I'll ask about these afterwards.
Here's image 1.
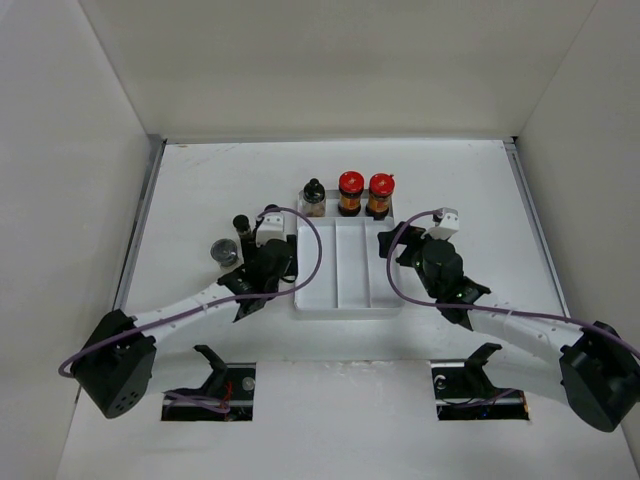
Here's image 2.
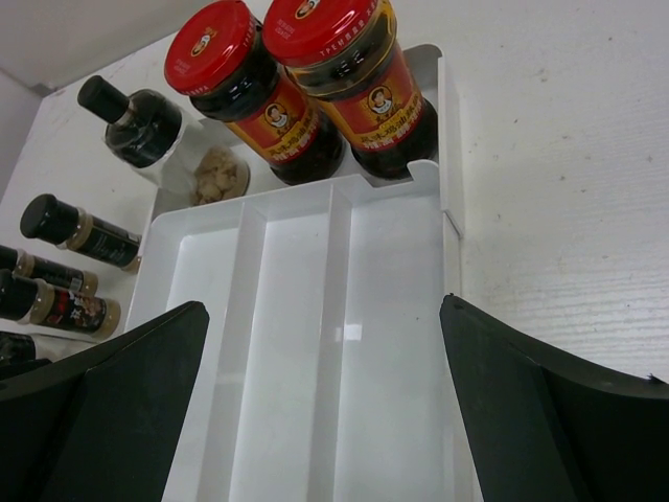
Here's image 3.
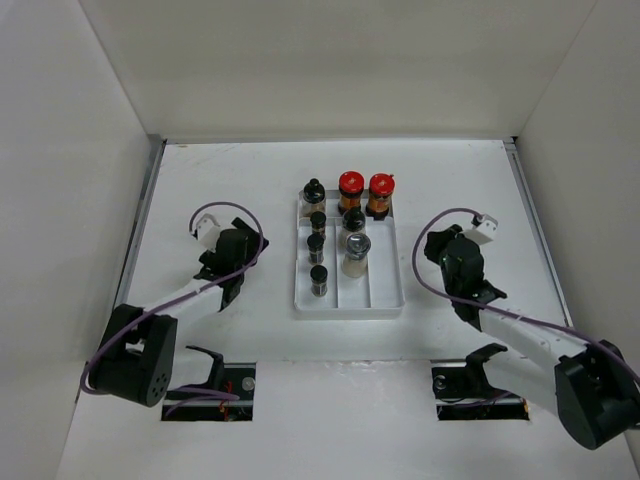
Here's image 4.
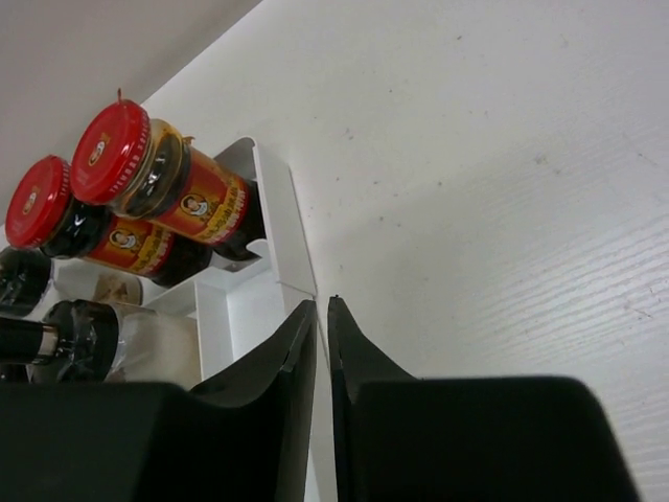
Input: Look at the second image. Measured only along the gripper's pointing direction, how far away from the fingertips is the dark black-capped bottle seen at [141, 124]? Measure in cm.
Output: roughly 18.4cm
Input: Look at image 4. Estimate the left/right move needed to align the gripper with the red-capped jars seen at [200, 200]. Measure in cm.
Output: 8.2cm to the left
